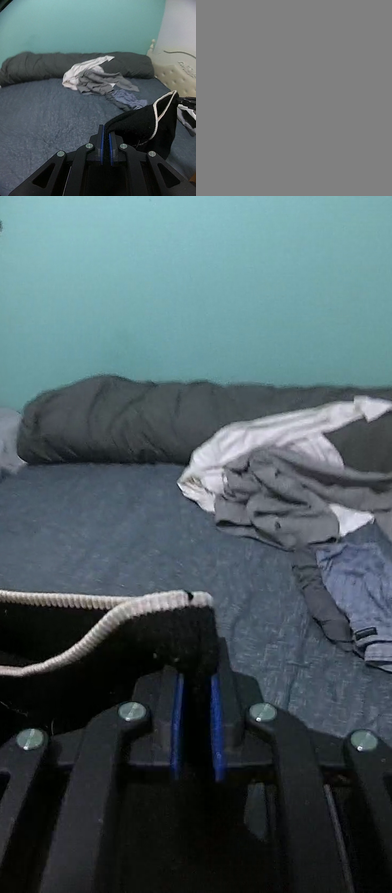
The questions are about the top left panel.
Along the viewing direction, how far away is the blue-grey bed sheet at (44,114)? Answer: The depth is 47.4cm.
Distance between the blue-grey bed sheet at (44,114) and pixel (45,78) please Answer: Best guess: 40.3cm.
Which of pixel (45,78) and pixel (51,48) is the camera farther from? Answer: Pixel (51,48).
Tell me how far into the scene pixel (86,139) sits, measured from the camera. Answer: 40.7cm, roughly.
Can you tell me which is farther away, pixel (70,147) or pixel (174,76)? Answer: Pixel (174,76) is the farther one.
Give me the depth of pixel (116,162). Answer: 5.9cm, roughly.
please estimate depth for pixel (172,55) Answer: About 81.6cm.
